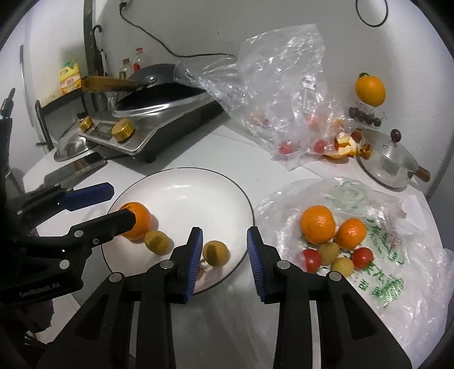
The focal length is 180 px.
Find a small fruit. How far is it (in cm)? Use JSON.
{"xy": [216, 253], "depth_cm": 15.1}
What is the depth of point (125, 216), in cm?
11.3
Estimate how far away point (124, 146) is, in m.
0.243
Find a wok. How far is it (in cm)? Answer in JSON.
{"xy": [163, 96], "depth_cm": 34.4}
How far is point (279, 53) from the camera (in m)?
0.229
